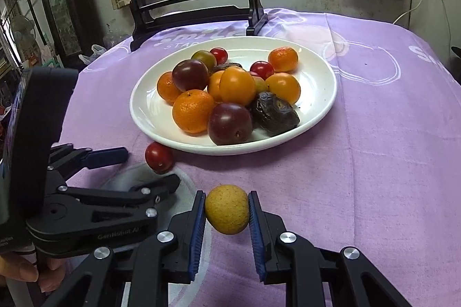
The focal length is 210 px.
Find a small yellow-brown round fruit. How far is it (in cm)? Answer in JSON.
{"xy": [227, 209], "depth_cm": 10.4}
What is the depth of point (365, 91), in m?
0.225
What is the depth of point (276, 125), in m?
0.182
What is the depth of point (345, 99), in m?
0.223
